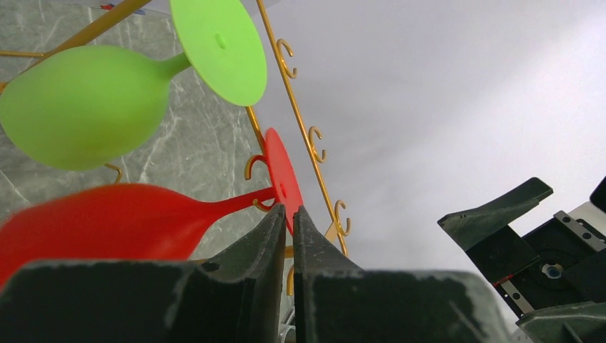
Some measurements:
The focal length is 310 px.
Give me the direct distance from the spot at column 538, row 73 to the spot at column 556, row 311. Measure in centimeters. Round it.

58 centimeters.

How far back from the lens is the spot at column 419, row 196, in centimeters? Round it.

77 centimeters.

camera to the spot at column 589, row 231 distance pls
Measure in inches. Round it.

10 inches.

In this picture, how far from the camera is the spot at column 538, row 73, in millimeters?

603 millimeters.

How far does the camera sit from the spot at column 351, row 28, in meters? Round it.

0.69 meters.

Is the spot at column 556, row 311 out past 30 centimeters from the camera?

No.

